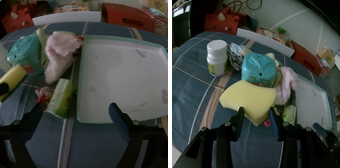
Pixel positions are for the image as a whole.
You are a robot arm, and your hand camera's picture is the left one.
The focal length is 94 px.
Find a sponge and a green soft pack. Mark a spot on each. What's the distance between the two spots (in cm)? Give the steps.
Sponge: pixel (12, 79), depth ≈ 13.1 cm
Green soft pack: pixel (61, 99), depth ≈ 14.4 cm
Offset in the image plane ≈ 8.8 cm
Depth offset = 14.4 - 13.1 = 1.3 cm
Total distance = sqrt(offset in the image plane^2 + depth offset^2) = sqrt(8.8^2 + 1.3^2) = 8.9 cm
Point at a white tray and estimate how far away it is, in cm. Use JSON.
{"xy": [127, 76], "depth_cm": 19.9}
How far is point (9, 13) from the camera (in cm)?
42.1
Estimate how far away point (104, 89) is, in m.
0.188
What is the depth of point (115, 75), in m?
0.204
